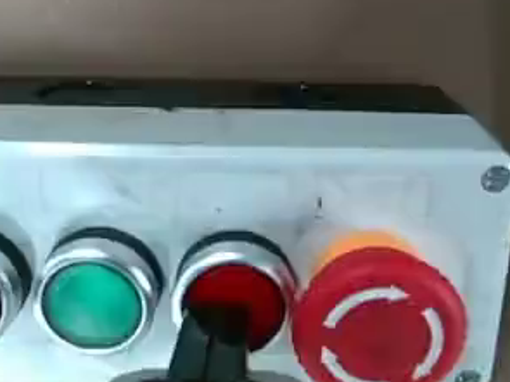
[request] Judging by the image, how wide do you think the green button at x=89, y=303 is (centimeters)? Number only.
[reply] 2.3
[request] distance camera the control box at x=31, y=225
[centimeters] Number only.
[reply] 16.4
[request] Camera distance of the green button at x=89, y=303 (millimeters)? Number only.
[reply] 158
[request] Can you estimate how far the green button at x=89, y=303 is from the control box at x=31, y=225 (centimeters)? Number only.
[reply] 2.4
